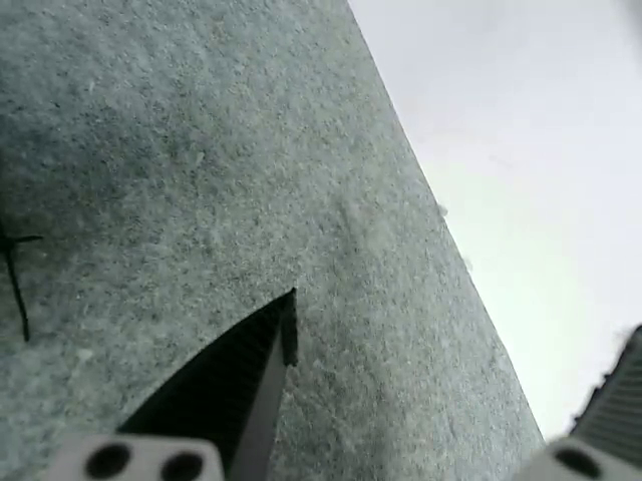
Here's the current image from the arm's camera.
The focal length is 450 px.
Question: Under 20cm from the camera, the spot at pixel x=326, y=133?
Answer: no

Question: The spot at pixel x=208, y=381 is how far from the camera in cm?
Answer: about 9.6cm

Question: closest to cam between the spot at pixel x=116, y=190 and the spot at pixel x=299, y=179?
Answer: the spot at pixel x=116, y=190

